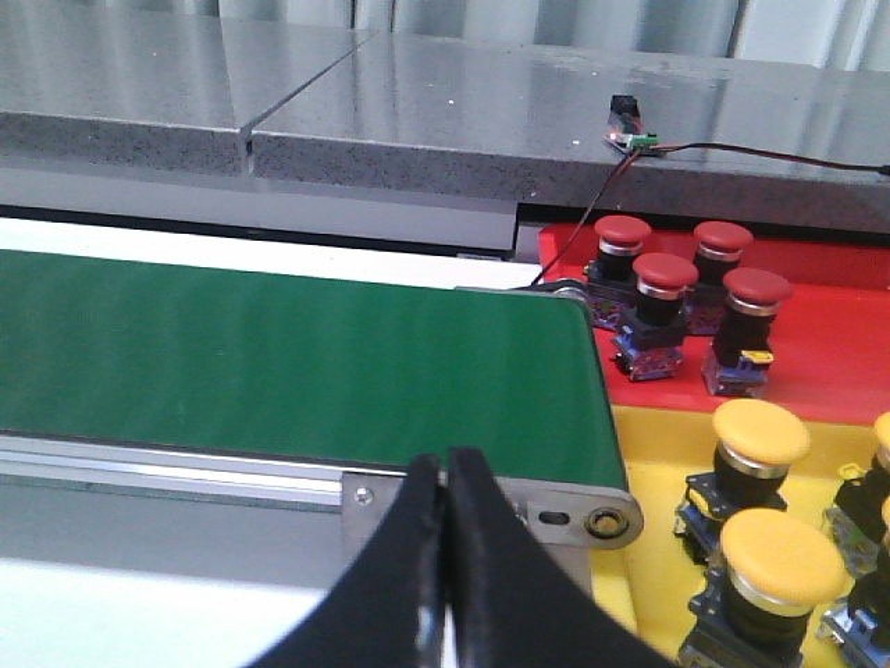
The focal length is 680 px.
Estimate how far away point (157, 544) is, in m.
0.310
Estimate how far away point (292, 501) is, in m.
0.272
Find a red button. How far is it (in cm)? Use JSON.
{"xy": [755, 285], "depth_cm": 39.5}
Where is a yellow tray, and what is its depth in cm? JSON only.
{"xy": [647, 581], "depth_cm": 30.6}
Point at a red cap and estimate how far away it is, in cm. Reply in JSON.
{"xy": [622, 230], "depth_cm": 45.7}
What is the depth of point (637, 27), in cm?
111.4
